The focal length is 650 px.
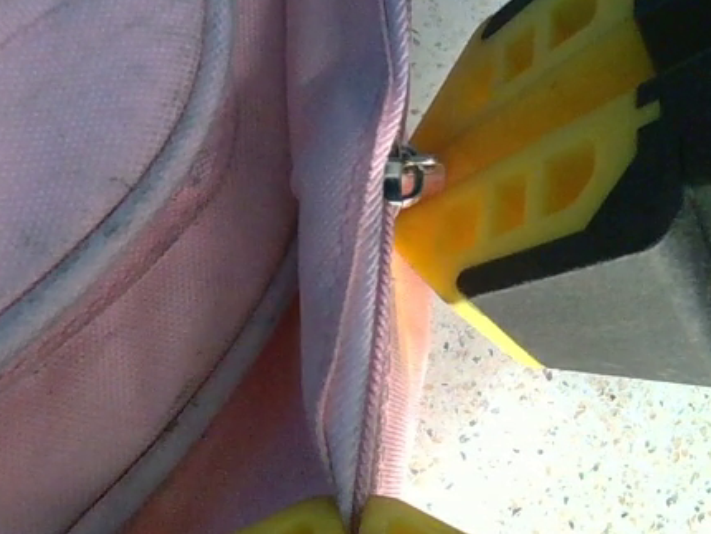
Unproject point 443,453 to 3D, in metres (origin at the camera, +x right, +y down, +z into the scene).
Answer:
(0.028, 0.059, 0.200)

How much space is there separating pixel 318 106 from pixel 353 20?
16 millimetres

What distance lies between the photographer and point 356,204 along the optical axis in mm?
98

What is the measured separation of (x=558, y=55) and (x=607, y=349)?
4.9 centimetres

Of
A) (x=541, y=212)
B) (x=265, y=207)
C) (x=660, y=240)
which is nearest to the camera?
(x=660, y=240)

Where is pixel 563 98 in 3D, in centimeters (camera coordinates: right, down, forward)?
(3.3, -2.7, 10.5)

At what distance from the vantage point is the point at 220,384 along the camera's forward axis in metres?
0.140

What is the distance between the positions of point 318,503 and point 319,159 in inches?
2.15

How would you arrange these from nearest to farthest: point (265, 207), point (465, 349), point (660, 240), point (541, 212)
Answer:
1. point (660, 240)
2. point (541, 212)
3. point (265, 207)
4. point (465, 349)

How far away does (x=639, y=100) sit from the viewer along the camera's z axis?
0.086 meters

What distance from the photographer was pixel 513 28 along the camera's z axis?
0.122m

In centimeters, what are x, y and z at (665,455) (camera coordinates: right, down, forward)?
(11.1, 6.8, 22.8)

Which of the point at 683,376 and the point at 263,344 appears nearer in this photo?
the point at 683,376

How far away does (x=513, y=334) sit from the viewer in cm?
11.3

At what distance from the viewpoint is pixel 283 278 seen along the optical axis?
146 millimetres

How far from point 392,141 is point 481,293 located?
0.090 ft

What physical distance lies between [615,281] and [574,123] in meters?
0.025

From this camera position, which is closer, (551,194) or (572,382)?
(551,194)

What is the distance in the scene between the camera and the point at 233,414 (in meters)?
0.143

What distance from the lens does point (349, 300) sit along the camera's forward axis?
95mm

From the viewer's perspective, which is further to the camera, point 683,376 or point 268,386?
point 268,386

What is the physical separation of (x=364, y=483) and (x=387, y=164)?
0.155 feet

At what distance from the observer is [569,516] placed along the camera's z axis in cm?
21.1
